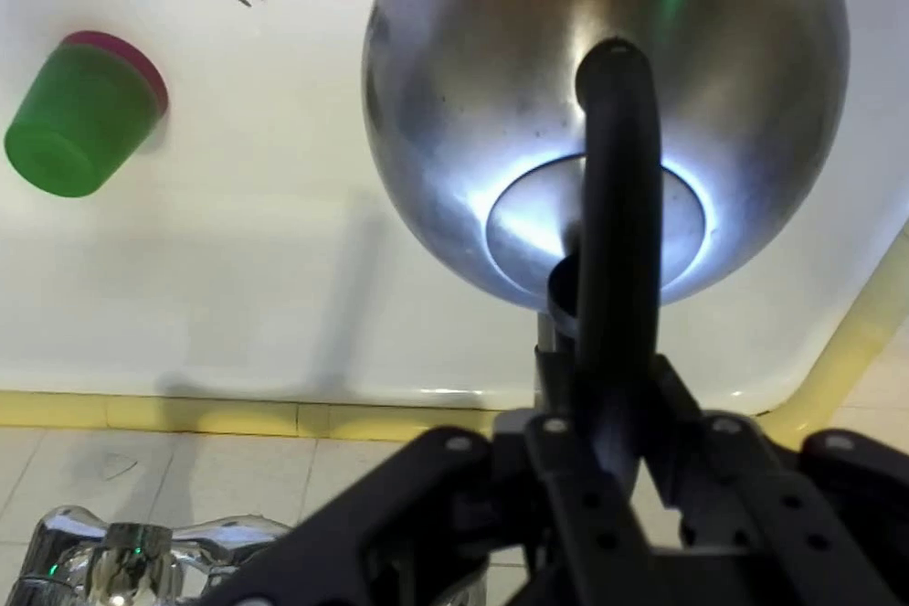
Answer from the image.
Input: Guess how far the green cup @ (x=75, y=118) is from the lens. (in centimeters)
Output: 42 cm
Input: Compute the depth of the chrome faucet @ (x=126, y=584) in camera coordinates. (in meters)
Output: 0.35 m
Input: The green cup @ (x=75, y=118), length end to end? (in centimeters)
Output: 12 cm
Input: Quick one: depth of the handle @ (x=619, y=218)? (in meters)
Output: 0.15 m
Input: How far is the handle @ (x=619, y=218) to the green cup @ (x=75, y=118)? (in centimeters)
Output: 41 cm
